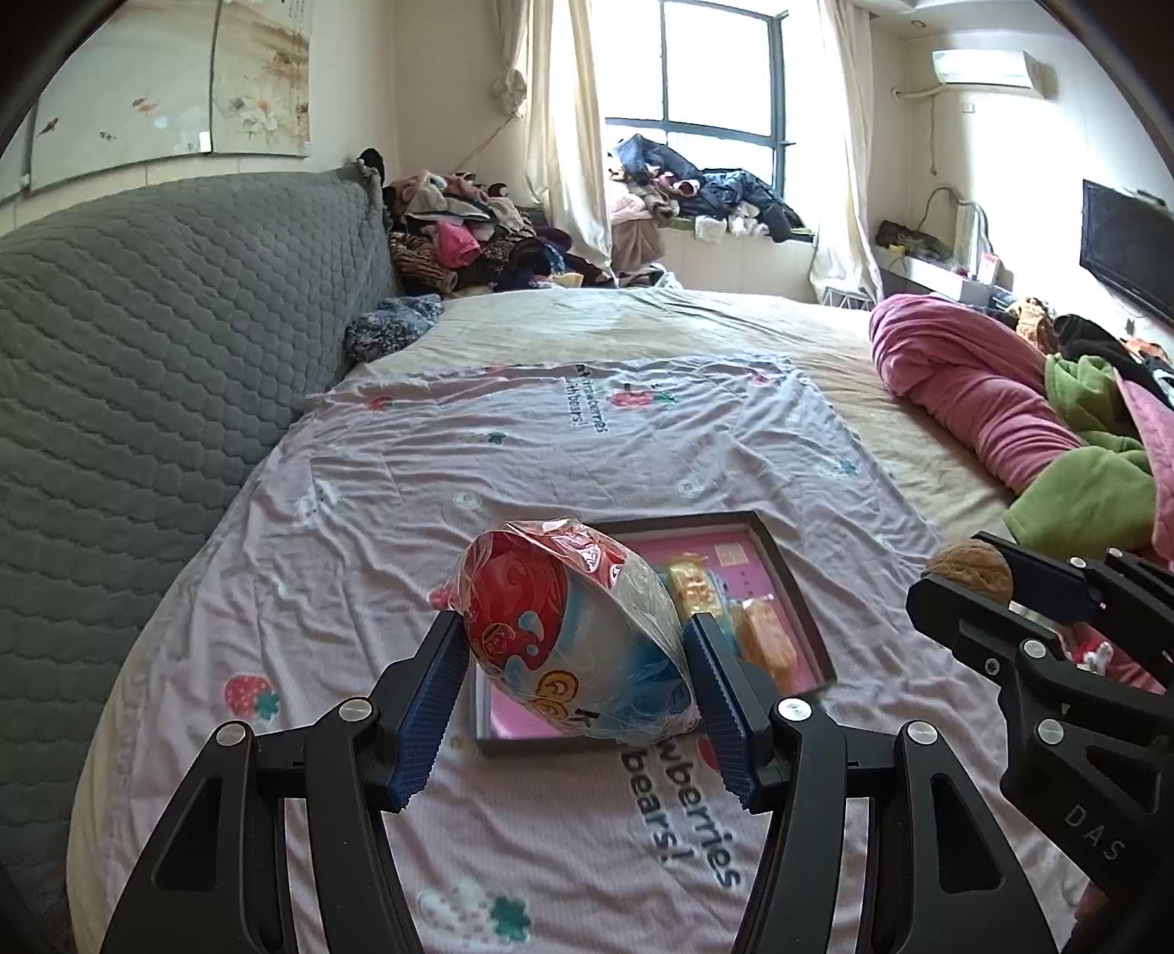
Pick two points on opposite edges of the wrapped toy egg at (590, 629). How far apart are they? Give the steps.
Actual size ≈ 5.1 cm
Edge pixels: (480, 666), (673, 603)
Size in pixels = √((673 - 480)² + (666 - 603)²) = 203 px
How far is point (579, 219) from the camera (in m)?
2.022
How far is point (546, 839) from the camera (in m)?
0.260
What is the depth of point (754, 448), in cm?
62.8
